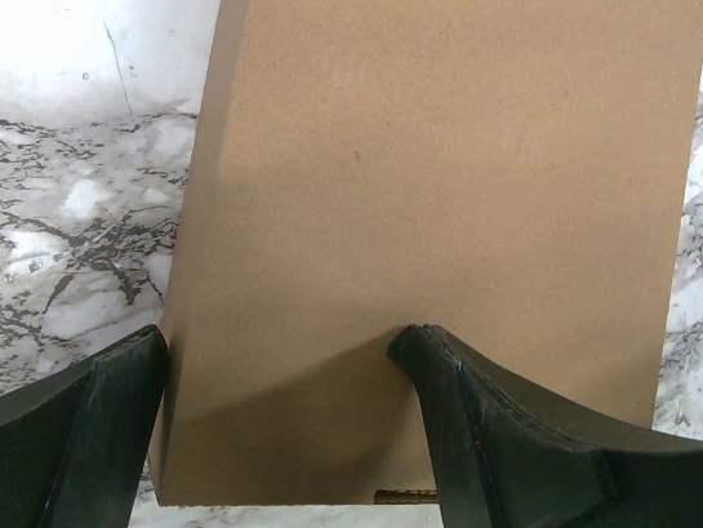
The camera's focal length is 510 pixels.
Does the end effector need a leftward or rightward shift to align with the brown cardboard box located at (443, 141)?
Right

